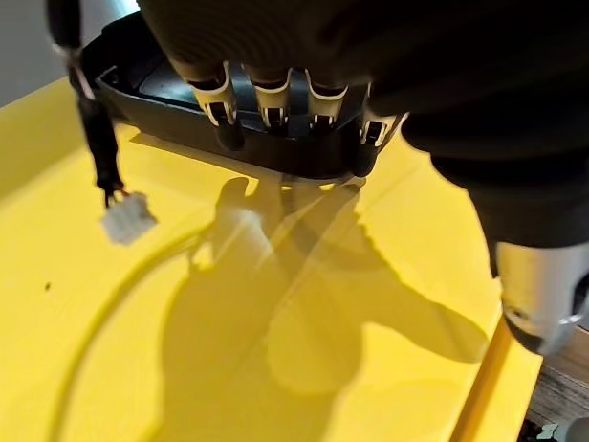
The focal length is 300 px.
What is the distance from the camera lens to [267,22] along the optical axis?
6.4 centimetres

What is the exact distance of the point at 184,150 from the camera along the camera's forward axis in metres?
0.215

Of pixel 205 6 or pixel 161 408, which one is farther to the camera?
pixel 161 408

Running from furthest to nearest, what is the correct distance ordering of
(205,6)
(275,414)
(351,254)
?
(351,254), (275,414), (205,6)

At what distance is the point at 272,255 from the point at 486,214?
0.330 ft

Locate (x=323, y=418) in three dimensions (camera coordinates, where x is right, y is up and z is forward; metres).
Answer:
(0.010, -0.069, 0.101)

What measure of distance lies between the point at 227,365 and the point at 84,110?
11.4 cm

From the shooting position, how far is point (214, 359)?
0.120 m

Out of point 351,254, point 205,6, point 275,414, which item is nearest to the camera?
point 205,6

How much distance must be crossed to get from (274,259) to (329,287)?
3.1 cm

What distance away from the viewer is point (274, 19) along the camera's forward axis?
0.063 metres

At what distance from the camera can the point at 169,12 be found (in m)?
0.070

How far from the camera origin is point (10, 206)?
0.706ft

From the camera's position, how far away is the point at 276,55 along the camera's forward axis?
71 mm

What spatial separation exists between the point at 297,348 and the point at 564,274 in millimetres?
89

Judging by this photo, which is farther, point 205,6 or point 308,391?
point 308,391

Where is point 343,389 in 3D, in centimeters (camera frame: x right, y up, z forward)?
(1.8, -6.2, 10.6)

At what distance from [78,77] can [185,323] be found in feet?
0.342

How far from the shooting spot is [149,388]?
0.116 metres

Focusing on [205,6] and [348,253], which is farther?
[348,253]

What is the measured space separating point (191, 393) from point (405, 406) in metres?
0.079

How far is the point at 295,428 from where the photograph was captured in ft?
0.329

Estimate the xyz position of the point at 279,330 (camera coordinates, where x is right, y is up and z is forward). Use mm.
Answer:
(-6, -46, 123)
